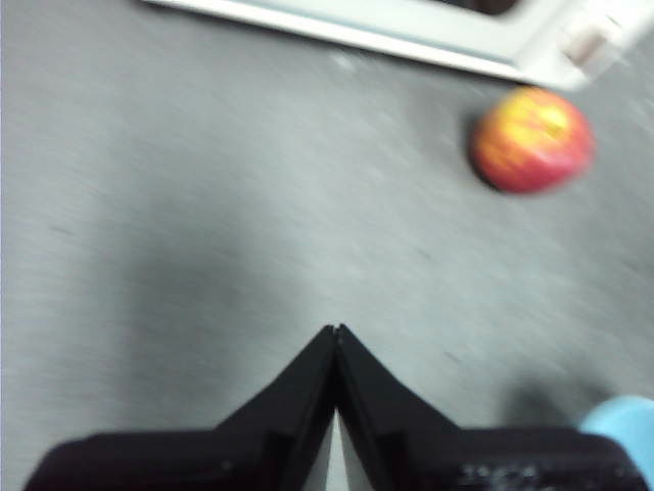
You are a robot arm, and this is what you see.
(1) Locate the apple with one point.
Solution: (531, 139)
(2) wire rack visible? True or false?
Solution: False
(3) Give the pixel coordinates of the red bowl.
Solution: Not in this picture
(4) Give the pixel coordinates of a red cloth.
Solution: No red cloth visible
